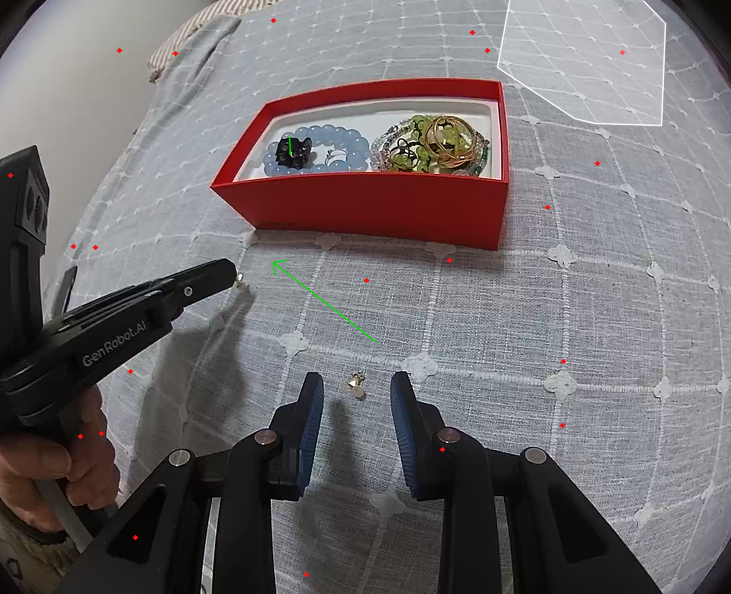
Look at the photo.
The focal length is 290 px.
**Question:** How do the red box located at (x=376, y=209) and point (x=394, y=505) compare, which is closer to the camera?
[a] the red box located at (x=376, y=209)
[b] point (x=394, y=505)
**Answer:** b

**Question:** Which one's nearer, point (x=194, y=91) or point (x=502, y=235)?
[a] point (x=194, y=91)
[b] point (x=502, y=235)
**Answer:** b

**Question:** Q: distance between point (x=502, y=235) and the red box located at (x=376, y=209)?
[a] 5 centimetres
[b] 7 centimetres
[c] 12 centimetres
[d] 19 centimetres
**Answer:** b

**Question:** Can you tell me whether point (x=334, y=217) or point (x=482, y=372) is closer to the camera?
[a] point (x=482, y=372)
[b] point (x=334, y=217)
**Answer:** a

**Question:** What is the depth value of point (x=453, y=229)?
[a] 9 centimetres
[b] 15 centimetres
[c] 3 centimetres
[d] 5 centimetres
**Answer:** b

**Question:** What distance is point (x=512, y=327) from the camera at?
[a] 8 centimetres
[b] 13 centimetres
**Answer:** b

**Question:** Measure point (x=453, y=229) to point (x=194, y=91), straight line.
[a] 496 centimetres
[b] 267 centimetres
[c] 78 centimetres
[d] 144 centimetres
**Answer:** c

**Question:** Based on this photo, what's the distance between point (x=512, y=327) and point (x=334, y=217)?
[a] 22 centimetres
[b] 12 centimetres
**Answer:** b

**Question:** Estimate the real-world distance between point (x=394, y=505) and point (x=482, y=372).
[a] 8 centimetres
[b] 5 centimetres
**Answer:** a

